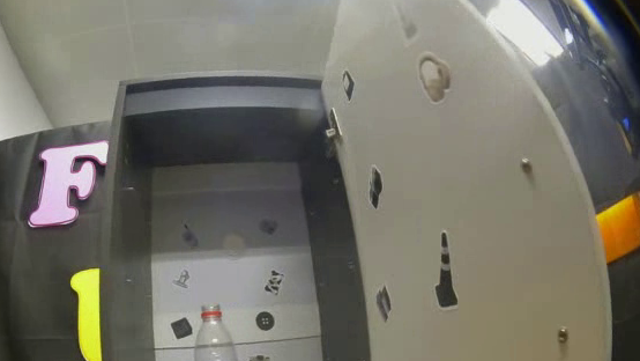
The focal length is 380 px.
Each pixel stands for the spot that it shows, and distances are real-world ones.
- How far is the point at 168,206 away from the point at 173,160?
- I get 118 mm.
- What depth does the camera see the point at 140,66 at?
- Depth: 2369 mm.
- Of the point at 173,160 and the point at 127,337, which has the smaller depth?
- I'd say the point at 127,337.
- Looking at this photo, would you say the point at 94,64 is nearer to the camera than the point at 22,242? (yes/no)
- No.
- I need the actual distance from the point at 22,242 to the point at 269,226, not the on-screen one.
- Roughly 731 mm in a straight line.
- Let me know whether the point at 269,226 is farther from the camera than 2000 mm. (yes/no)
- No.
